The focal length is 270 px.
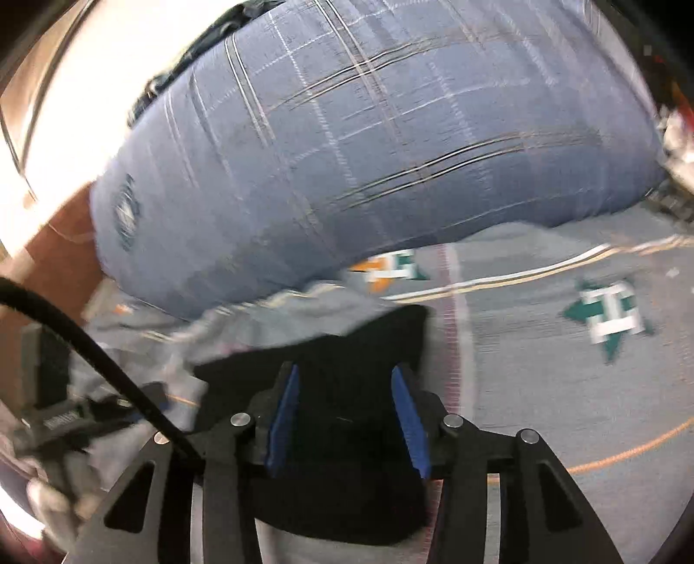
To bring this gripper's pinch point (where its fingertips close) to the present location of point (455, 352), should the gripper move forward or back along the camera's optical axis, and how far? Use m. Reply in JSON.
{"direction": "forward", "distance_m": 0.073}

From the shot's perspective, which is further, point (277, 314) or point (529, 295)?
point (277, 314)

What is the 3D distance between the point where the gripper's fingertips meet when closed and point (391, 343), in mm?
85

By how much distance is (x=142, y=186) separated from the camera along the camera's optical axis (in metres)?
0.383

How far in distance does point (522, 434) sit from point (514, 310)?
0.168m

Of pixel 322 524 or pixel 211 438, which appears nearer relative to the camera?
pixel 211 438

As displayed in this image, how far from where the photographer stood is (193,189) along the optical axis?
0.362 metres

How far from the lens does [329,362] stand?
20.9 cm

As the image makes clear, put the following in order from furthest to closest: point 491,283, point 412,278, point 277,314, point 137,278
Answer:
point 137,278 → point 277,314 → point 412,278 → point 491,283

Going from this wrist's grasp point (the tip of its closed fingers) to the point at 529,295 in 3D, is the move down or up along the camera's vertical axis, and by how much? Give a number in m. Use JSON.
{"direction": "up", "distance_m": 0.039}

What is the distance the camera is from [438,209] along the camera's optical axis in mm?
304

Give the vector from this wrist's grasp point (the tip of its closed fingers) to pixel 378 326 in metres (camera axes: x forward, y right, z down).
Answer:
(0.094, 0.029, -0.014)

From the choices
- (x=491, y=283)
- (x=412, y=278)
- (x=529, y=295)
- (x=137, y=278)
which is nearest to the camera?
(x=529, y=295)

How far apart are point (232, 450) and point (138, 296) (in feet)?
2.200

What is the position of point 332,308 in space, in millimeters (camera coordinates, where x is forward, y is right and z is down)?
(316, -12, 11)

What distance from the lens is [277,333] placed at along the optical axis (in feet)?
1.104

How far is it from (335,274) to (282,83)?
0.946 feet

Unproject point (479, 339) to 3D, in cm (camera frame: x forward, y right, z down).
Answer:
(19.8, 11.4, 3.4)

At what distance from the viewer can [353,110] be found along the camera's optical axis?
266 millimetres

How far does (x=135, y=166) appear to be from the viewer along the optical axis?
368 mm

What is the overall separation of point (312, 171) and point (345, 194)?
0.055m

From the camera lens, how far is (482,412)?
16.2 centimetres

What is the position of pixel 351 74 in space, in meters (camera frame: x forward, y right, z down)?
(0.243, 0.011, -0.277)

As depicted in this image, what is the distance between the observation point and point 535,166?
23.7cm

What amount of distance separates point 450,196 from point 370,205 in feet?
0.332

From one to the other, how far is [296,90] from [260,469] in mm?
382

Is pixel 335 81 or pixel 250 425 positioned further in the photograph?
pixel 335 81
